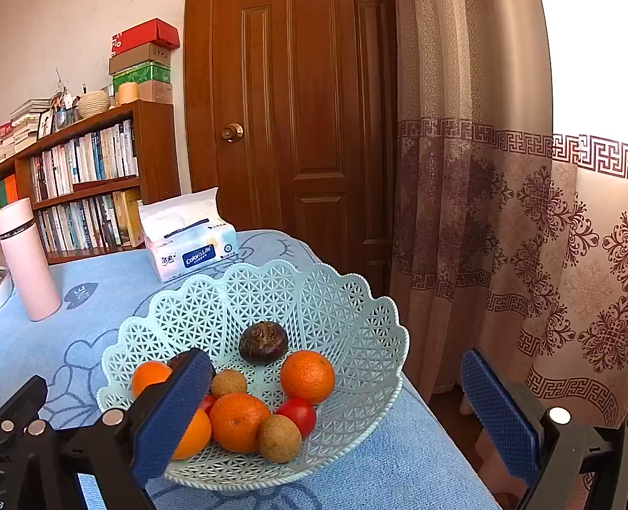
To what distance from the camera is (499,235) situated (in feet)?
2.127

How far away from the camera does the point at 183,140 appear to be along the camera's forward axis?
1.101 metres

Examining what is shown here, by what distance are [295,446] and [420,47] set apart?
829 mm

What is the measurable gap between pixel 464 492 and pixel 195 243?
409mm

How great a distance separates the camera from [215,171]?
1141mm

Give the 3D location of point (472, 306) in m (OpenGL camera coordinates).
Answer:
(0.444, -0.143, -0.790)

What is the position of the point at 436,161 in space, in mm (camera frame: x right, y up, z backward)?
(294, 230, -693)

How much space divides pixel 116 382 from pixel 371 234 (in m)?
1.097

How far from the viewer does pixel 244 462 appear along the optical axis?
0.511 feet

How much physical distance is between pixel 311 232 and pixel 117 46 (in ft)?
3.631

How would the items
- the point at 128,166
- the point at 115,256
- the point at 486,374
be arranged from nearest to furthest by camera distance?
the point at 486,374 < the point at 115,256 < the point at 128,166

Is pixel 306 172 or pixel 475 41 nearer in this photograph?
pixel 475 41

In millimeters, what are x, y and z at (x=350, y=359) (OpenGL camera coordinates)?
(27, -79, -228)

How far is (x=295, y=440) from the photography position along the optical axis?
0.148m

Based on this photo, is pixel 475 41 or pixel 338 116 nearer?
pixel 475 41

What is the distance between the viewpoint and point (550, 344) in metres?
0.391

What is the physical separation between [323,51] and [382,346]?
1.102 m

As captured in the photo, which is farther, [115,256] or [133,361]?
[115,256]

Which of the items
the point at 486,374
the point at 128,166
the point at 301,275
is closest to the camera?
the point at 486,374

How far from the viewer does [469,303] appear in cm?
78.8

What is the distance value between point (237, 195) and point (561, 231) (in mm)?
1059

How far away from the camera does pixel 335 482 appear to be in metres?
0.147

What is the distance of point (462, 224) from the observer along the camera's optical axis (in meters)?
0.682
